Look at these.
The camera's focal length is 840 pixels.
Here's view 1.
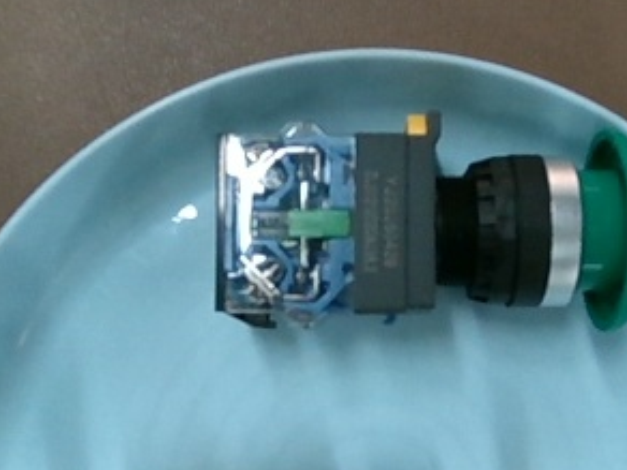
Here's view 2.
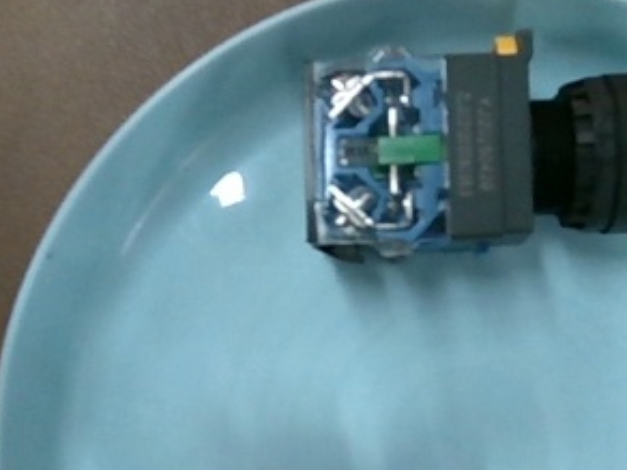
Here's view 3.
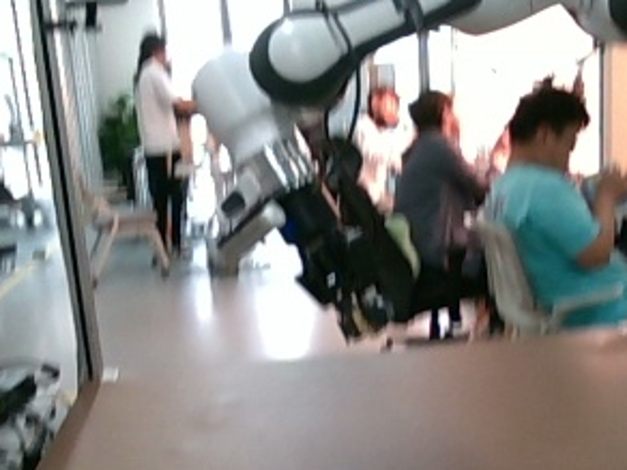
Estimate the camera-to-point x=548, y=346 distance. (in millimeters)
1712
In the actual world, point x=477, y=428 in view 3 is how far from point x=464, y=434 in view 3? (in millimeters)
29
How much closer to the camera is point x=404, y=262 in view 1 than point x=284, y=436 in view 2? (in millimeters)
23
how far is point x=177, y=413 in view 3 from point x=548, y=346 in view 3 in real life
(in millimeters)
774
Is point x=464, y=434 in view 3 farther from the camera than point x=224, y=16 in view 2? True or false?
true
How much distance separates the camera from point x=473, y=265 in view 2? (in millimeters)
172
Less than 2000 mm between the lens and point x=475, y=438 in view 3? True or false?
true
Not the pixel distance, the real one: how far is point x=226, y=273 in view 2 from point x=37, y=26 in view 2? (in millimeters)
67
